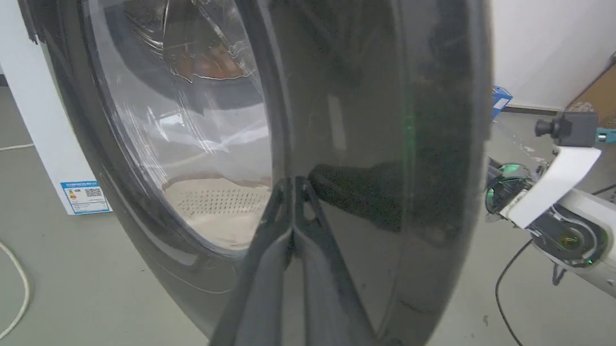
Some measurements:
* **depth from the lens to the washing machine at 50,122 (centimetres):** 42
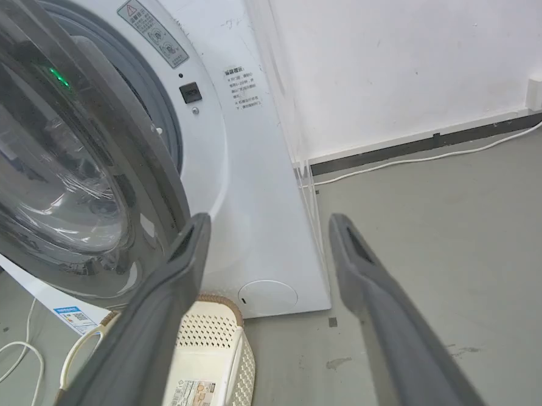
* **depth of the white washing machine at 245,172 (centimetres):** 40
